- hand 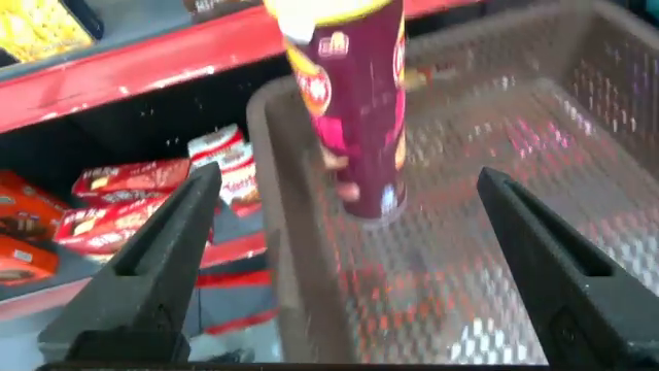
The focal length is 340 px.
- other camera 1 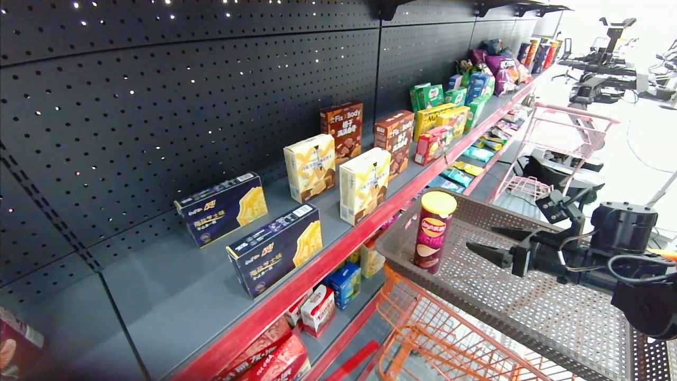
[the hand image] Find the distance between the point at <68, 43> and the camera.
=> 11.9 inches.
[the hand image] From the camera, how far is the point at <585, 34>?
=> 13.4 inches.
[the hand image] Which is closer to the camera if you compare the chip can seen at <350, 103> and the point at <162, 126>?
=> The chip can seen at <350, 103>.
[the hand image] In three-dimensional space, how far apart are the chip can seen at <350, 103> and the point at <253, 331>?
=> 38.7 inches.
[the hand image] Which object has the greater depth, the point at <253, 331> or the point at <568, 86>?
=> The point at <253, 331>.
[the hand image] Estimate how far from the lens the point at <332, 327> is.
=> 10.4 inches.
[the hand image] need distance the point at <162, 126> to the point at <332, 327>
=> 22.8 inches.
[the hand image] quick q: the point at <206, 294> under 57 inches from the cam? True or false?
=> True.
